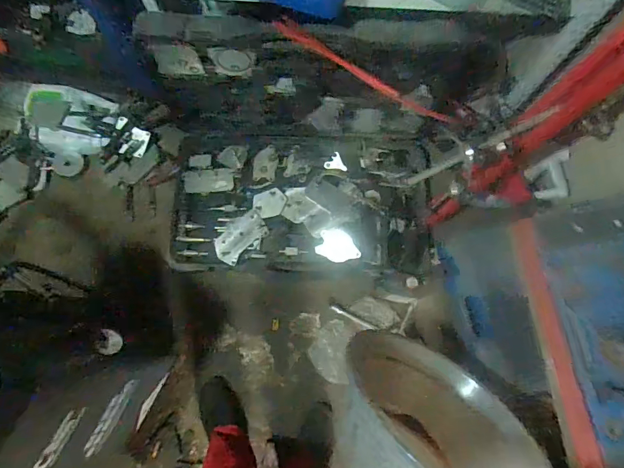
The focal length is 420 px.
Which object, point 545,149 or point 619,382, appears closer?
point 619,382

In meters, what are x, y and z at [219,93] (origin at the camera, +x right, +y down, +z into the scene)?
(-0.270, -0.411, 1.234)

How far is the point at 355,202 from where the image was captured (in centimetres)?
131.4

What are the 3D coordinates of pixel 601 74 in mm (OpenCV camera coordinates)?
(732, -404, 1065)

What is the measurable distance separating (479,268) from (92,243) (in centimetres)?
122.2

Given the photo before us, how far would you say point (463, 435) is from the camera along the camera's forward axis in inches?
36.28

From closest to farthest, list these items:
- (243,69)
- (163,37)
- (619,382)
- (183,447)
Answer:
(619,382), (163,37), (243,69), (183,447)

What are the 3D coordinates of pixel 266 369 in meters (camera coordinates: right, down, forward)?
(-0.140, 0.415, 1.293)

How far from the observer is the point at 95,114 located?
140.0 cm

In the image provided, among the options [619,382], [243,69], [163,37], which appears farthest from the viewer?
[243,69]

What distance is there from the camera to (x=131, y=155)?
4.525 feet

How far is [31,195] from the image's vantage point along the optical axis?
4.530 feet

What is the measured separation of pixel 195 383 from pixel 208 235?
1.478 ft

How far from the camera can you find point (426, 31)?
1020 mm

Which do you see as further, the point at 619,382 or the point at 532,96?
the point at 532,96

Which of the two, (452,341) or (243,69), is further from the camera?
(452,341)

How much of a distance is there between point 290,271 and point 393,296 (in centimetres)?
33.1

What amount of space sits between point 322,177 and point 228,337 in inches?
22.63

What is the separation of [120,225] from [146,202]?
117mm

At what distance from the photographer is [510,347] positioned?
1169mm

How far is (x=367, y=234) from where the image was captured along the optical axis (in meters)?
1.314

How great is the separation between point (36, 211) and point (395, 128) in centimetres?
119.0

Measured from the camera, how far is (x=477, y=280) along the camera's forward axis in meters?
1.214
